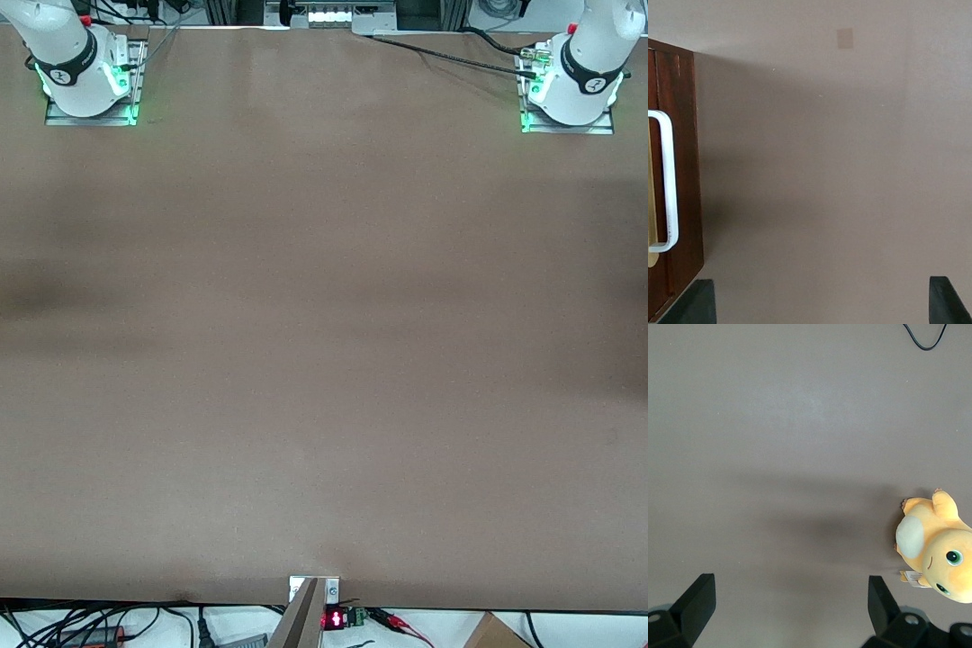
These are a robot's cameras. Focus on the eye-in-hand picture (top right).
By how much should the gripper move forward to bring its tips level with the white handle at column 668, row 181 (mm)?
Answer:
259 mm
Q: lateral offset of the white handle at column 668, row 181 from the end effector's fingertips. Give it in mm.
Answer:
195 mm left
